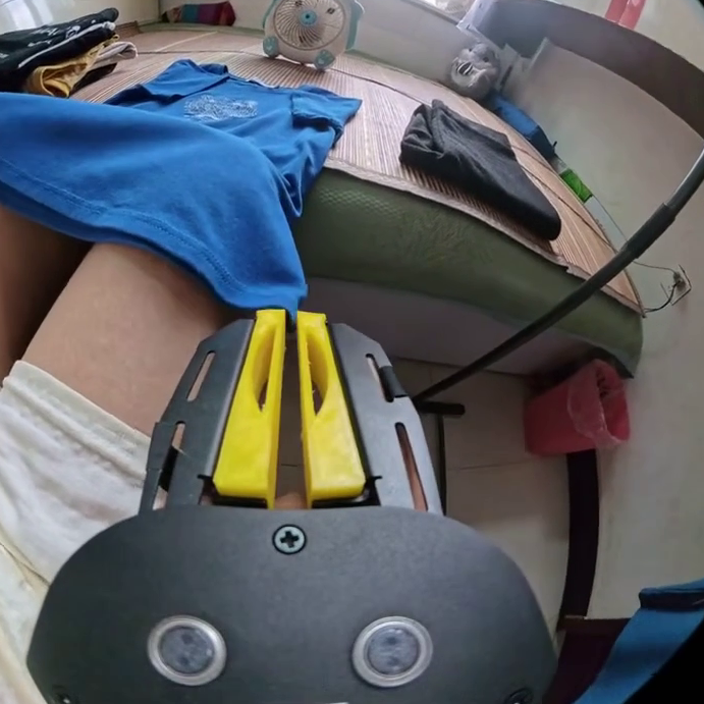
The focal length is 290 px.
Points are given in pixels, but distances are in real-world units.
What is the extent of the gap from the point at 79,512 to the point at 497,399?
1047mm

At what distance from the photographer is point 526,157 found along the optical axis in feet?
2.505

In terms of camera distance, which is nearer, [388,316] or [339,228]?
[339,228]

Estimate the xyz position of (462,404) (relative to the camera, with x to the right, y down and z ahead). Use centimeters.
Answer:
(33.1, 16.0, 82.8)

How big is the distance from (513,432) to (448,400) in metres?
0.301

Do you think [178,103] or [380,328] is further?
[380,328]

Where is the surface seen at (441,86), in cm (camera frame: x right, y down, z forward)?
(56.4, -139.0, 109.4)

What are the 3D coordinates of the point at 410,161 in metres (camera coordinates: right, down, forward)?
(0.101, -0.290, 0.381)

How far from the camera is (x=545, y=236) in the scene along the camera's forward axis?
452 millimetres

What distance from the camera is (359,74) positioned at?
2.229 feet

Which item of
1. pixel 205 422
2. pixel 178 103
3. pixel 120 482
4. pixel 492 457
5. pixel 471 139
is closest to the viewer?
pixel 205 422

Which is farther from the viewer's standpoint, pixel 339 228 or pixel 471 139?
pixel 471 139

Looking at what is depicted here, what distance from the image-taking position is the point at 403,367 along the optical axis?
0.831 metres

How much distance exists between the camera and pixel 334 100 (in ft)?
1.444

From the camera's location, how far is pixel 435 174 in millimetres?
392

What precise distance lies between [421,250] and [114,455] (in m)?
0.404

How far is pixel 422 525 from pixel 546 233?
58.3 cm

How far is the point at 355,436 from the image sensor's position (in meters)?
0.075

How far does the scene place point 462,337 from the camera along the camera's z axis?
0.718 m

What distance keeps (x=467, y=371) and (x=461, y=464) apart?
14.20 inches

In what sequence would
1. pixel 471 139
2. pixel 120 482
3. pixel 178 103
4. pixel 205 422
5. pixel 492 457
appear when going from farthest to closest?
pixel 492 457
pixel 471 139
pixel 178 103
pixel 120 482
pixel 205 422

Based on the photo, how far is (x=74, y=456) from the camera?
0.089 metres

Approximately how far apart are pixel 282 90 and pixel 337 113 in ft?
0.477
